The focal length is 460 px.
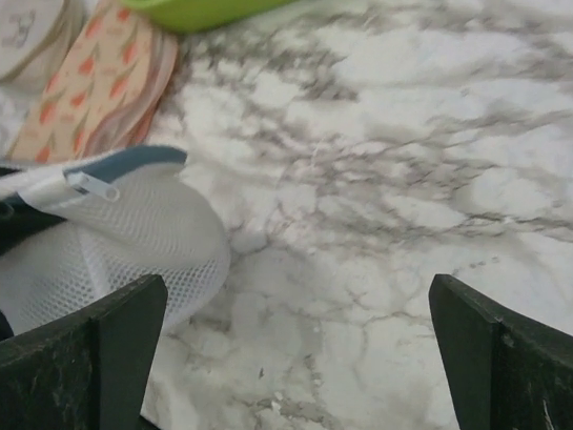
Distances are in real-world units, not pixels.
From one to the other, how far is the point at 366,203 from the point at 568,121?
19.4cm

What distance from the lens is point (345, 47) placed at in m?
0.49

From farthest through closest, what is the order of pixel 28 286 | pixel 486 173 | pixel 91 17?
pixel 91 17, pixel 486 173, pixel 28 286

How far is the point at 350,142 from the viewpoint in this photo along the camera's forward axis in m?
0.46

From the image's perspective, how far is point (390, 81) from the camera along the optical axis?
46.3 cm

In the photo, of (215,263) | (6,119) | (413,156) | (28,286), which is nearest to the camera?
(28,286)

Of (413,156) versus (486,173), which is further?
(413,156)

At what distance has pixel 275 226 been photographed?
0.46 meters

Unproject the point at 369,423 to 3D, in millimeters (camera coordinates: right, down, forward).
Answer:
(69, 174, 372)

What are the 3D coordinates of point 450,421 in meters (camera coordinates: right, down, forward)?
(0.131, 0.165, 0.351)

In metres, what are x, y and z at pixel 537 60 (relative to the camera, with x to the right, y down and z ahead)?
(0.237, -0.146, 0.416)

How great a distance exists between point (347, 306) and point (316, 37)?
0.30 m

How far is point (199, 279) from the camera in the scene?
31.6 centimetres

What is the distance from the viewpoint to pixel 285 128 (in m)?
0.49

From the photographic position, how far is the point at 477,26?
44.9cm

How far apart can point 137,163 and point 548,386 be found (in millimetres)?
229

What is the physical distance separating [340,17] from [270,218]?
0.24 m

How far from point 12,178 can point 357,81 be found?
13.39 inches

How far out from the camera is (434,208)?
40.8 centimetres

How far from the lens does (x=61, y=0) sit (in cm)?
62.0

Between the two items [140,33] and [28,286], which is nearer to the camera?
[28,286]

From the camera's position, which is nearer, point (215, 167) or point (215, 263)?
point (215, 263)

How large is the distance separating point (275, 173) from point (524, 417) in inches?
16.04
